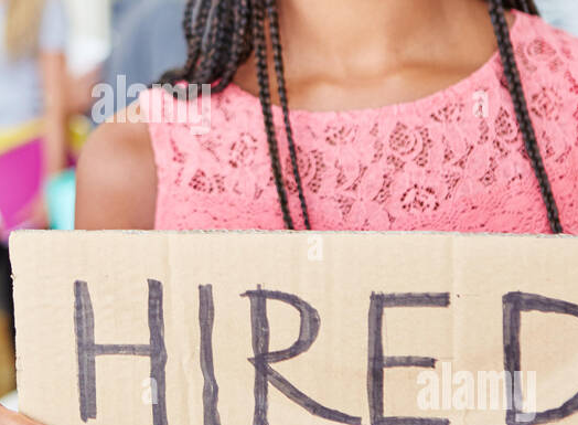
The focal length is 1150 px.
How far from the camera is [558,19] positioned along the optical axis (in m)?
3.44

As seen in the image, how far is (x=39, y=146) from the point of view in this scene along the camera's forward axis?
10.2 feet

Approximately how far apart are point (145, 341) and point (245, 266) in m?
0.08

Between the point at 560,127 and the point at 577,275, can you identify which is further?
the point at 560,127

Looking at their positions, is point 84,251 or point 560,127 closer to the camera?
point 84,251

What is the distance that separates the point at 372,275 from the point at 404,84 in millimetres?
228

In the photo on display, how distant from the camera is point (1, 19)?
3098mm

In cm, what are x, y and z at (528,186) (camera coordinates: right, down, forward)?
(17, -2, 85)

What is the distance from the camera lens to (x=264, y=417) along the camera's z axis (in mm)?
715

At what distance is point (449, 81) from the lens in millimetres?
875

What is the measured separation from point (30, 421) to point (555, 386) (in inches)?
12.6

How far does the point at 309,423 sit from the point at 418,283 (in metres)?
0.11

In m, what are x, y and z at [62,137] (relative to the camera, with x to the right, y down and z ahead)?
(-0.63, -0.21, 3.16)

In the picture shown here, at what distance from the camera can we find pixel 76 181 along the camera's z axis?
0.87m

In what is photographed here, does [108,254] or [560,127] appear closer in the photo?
[108,254]

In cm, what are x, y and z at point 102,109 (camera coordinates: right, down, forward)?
(-57, -31, 344)

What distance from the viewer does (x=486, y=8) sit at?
924mm

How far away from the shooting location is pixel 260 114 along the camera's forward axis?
867mm

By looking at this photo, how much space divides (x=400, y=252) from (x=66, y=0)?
3.22 m

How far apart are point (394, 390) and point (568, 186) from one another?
236mm

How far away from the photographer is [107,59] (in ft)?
10.7
